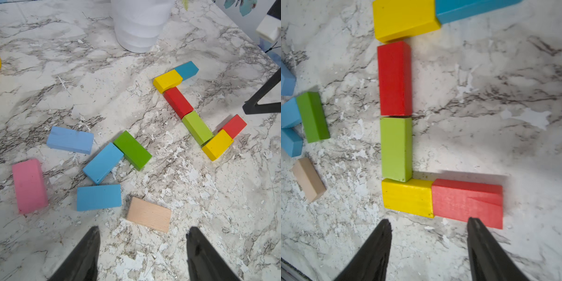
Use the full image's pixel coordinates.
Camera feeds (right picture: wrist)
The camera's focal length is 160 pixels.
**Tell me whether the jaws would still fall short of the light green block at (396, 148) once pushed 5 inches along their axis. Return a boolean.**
False

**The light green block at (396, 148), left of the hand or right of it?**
Left.

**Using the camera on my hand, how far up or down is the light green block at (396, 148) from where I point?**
0.4 inches up.

